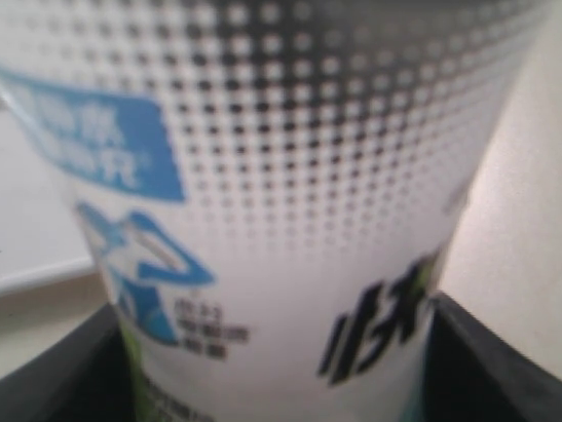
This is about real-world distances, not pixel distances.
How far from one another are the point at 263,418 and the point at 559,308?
0.145m

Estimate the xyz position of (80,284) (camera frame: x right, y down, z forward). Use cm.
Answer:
(-7.5, 2.7, 19.2)

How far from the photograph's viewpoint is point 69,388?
0.070m

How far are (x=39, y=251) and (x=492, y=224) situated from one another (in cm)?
18.4

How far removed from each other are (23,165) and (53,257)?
0.249 feet

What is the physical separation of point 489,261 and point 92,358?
6.18 inches

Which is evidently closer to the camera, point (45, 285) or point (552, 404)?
point (552, 404)

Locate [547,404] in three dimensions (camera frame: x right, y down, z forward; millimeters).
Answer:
(34, 24, 65)

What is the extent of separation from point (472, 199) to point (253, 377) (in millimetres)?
181

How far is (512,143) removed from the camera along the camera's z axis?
0.821 feet

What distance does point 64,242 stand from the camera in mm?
210

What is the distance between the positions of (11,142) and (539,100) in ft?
0.950

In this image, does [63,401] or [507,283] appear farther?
[507,283]

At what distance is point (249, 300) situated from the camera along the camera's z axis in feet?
0.175

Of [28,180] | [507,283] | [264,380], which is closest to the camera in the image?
[264,380]

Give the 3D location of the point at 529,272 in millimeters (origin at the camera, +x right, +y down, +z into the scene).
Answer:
(91, 22, 187)

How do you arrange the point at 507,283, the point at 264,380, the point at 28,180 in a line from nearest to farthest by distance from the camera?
the point at 264,380 < the point at 507,283 < the point at 28,180

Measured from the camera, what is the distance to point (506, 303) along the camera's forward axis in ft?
0.582

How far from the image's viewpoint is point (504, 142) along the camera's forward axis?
251 millimetres

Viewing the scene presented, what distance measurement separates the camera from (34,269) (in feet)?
0.654

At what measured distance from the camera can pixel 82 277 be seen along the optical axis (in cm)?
19.4

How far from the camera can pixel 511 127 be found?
0.261 m
